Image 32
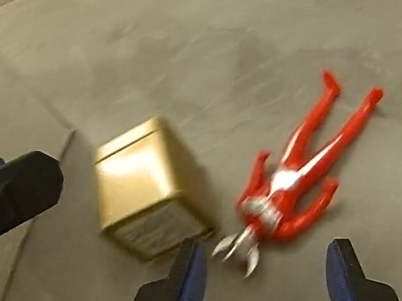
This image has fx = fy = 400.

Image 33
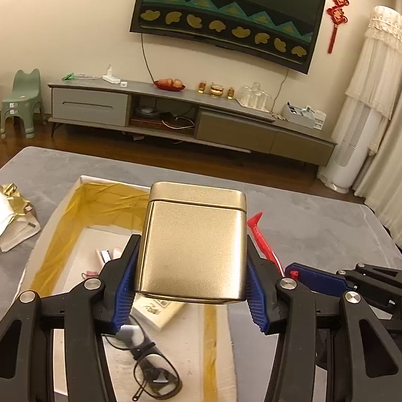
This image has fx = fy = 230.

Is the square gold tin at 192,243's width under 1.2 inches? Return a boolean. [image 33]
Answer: false
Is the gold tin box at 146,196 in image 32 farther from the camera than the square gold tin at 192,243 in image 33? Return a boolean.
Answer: true
